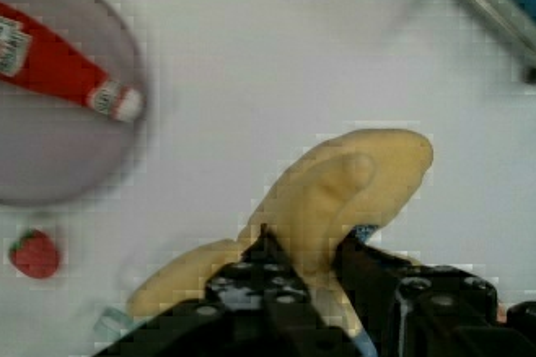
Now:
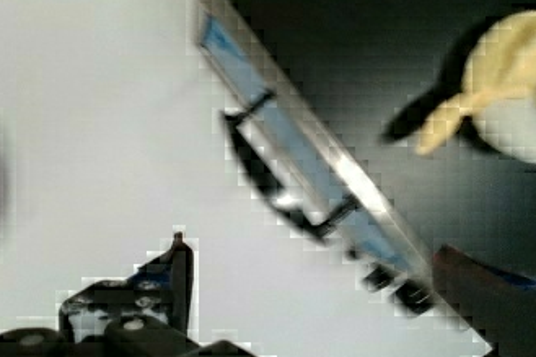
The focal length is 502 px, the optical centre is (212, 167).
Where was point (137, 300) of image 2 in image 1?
on the gripper
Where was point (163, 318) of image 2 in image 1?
on the gripper
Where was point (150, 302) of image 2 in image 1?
on the gripper
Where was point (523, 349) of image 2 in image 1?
on the gripper
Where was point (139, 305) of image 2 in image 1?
on the gripper
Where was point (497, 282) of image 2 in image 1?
on the gripper
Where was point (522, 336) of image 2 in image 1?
on the gripper
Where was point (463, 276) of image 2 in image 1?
on the gripper
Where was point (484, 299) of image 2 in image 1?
on the gripper
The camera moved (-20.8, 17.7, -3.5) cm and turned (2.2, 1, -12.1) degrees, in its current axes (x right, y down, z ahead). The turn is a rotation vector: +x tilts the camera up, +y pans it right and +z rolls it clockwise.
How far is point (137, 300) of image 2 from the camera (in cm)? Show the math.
Match in image 1: it moves with the camera, so can't triangulate
Depth by eye ≈ 11.5 cm
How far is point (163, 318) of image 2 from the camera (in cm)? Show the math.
Match in image 1: it moves with the camera, so can't triangulate
Depth by eye ≈ 10.9 cm
